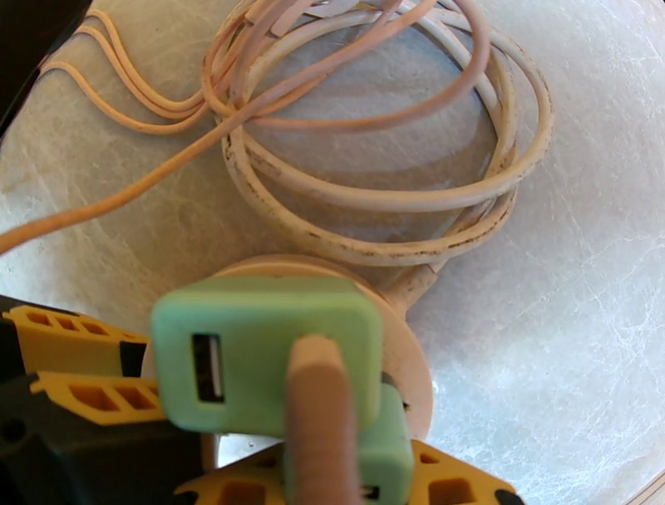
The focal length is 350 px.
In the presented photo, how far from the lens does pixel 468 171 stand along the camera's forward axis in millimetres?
128

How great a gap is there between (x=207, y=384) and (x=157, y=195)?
0.295 feet

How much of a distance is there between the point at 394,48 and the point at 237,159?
0.254ft

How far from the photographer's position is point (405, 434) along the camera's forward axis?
67 millimetres

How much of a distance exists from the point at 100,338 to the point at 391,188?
0.374 ft

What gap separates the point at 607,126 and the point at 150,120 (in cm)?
22.1

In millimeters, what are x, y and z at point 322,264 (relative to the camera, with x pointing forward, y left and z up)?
(116, 7, 2)

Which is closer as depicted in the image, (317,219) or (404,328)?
(404,328)

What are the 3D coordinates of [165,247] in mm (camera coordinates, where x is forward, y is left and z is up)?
(121, 68, 9)

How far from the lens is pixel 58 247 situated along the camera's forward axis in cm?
11.4

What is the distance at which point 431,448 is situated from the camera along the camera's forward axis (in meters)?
0.08

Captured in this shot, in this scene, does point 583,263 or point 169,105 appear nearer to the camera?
point 169,105

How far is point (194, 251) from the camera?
122mm

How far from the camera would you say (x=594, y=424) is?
0.16m

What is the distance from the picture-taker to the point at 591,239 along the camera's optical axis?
0.457 feet

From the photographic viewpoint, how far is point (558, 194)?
134mm

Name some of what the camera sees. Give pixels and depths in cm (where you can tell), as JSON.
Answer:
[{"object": "green plug", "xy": [258, 332], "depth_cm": 5.9}, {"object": "pale cord", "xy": [374, 199]}]
